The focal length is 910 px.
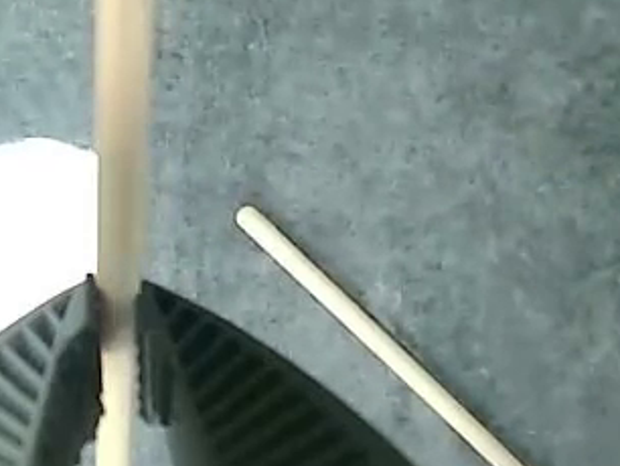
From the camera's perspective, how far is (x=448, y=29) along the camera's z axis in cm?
21.2

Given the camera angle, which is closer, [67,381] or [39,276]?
[67,381]

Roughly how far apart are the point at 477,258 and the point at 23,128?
114 millimetres

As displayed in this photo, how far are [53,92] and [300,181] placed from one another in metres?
0.062

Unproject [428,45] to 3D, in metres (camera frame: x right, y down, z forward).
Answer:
(0.027, -0.043, 0.213)

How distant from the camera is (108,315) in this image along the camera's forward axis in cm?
13.0

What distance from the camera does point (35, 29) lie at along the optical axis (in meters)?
0.201

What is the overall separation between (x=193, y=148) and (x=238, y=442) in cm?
12.5

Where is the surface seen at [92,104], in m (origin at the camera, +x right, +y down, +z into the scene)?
(-0.051, -0.030, 0.208)

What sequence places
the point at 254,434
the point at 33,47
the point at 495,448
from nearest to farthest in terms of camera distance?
the point at 254,434, the point at 33,47, the point at 495,448

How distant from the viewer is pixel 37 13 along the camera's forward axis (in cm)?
19.9

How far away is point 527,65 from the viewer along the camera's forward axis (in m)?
0.218

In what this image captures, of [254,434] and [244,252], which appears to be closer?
[254,434]

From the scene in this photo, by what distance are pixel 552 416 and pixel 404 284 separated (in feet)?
0.174

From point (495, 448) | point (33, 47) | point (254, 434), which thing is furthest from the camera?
point (495, 448)

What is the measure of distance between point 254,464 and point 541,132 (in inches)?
5.85

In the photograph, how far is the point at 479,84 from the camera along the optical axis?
0.218m

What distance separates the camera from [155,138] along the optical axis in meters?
0.213

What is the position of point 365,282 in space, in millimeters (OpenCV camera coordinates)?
(13, 12, 231)

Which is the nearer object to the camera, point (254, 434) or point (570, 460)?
point (254, 434)

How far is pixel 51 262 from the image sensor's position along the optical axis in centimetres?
22.1

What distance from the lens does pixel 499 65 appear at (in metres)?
0.217
